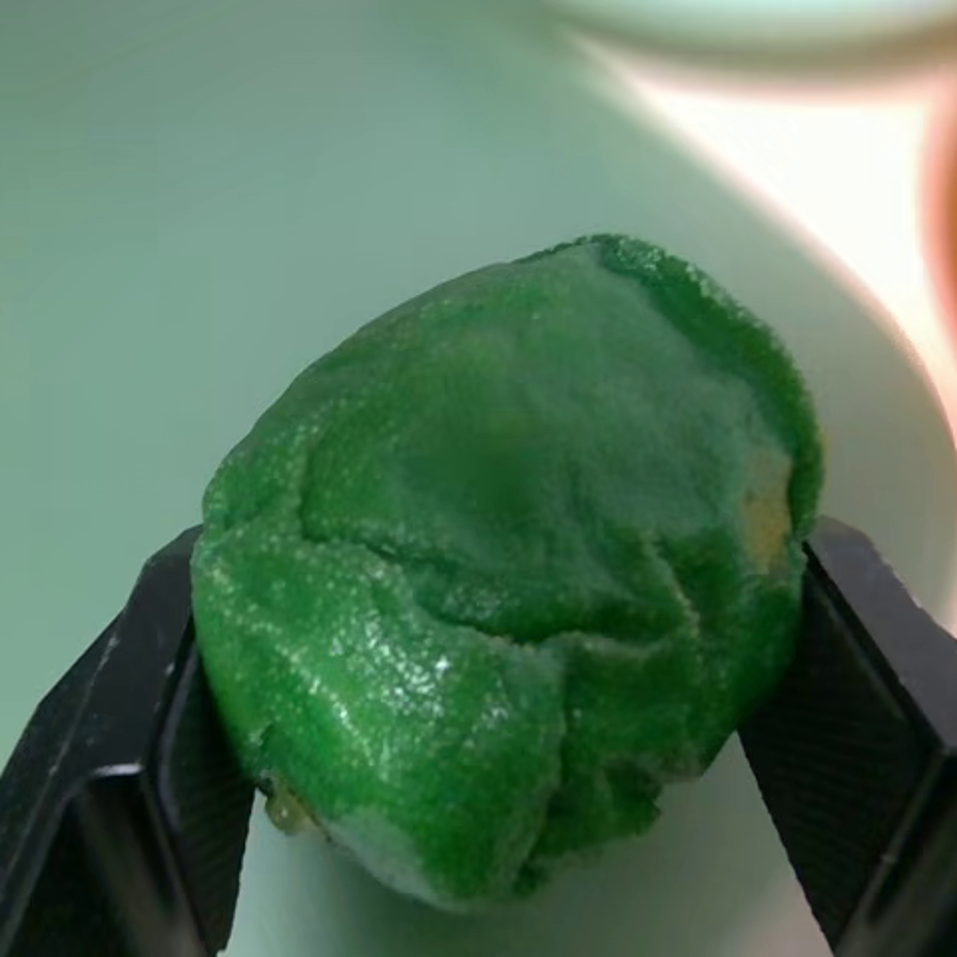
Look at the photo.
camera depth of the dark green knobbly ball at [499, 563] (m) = 0.06
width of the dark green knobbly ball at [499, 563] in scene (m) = 0.06
